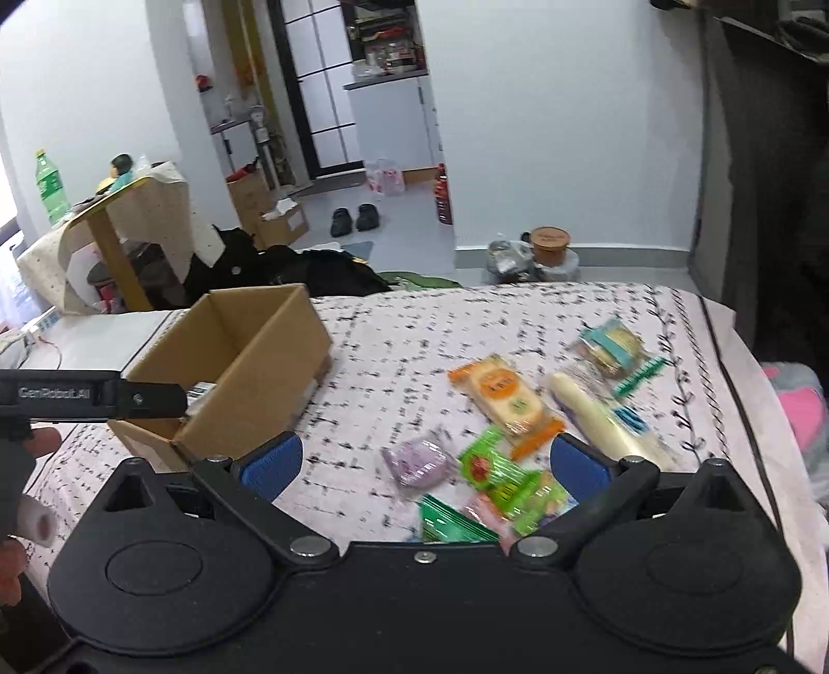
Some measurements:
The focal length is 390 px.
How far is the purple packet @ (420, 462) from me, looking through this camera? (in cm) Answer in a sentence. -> Measured from the camera, the purple packet @ (420, 462) is 26.9 cm away.
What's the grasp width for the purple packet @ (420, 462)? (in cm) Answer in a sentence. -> The purple packet @ (420, 462) is approximately 4.8 cm in width.
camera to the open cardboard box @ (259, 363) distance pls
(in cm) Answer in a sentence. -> In camera coordinates, the open cardboard box @ (259, 363) has a depth of 30.0 cm.
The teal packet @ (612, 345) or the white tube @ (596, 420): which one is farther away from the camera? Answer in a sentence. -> Of the teal packet @ (612, 345) and the white tube @ (596, 420), the camera is farther from the teal packet.
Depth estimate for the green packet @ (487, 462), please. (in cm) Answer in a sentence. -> The z-distance from the camera to the green packet @ (487, 462) is 25.4 cm.
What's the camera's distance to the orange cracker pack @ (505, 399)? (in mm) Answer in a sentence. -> The distance between the lens and the orange cracker pack @ (505, 399) is 290 mm.
